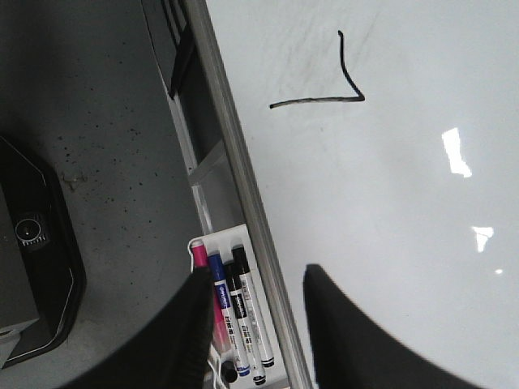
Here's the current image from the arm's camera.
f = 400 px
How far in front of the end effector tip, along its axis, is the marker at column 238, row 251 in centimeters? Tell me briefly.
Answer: 32.5 centimetres more.
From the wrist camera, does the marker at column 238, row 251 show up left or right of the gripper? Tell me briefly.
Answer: Left!
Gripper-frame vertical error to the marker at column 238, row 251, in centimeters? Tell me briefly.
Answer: It's 17.3 centimetres down.
